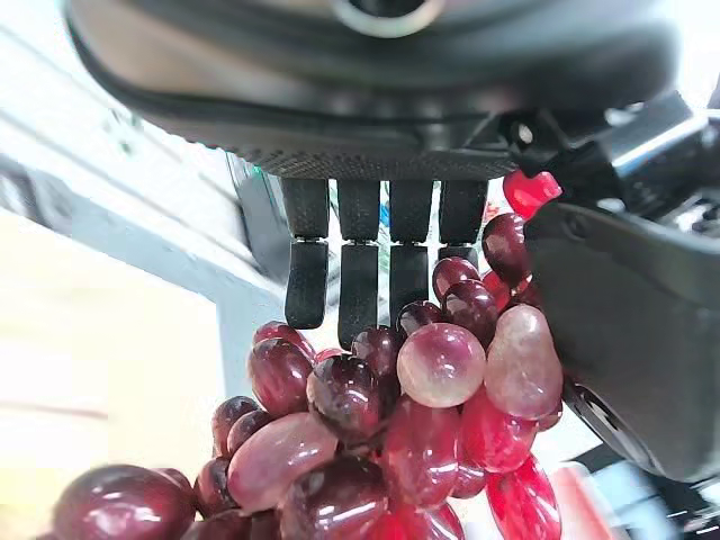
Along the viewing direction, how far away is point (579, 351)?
7.4 centimeters
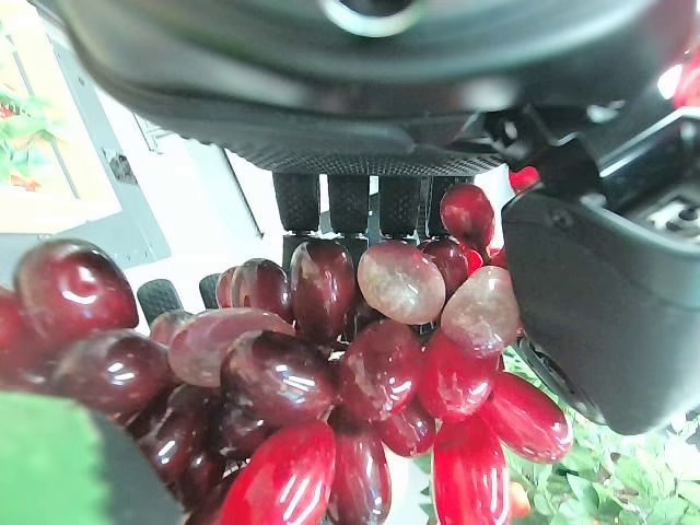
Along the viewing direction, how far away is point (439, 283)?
9.6 centimeters
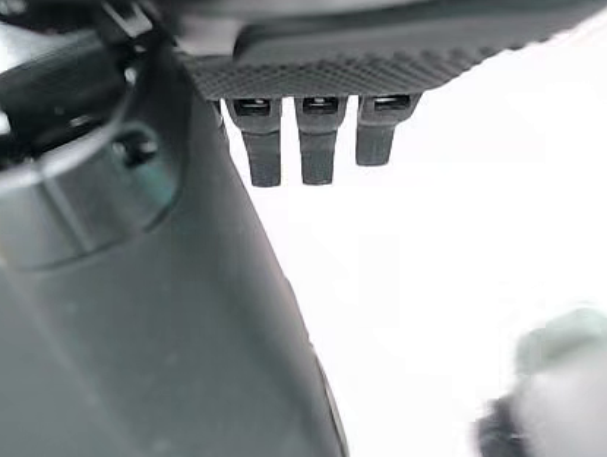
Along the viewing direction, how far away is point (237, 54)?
6.8 centimeters
